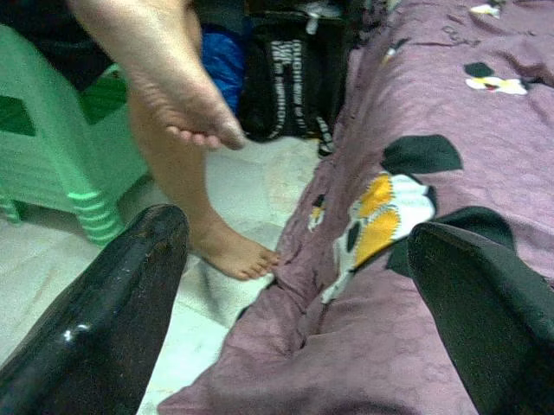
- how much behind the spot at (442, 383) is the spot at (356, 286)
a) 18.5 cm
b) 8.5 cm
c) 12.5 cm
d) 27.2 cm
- c
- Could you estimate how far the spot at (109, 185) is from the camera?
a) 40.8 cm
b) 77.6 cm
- b
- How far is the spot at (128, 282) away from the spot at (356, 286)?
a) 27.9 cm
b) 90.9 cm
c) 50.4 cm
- a
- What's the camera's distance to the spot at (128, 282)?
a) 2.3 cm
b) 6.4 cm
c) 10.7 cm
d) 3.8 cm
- b
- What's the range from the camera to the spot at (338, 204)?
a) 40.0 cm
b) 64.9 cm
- b
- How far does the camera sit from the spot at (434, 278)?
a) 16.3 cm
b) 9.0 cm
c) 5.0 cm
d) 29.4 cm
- b
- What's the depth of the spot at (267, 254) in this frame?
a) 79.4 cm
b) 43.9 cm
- a
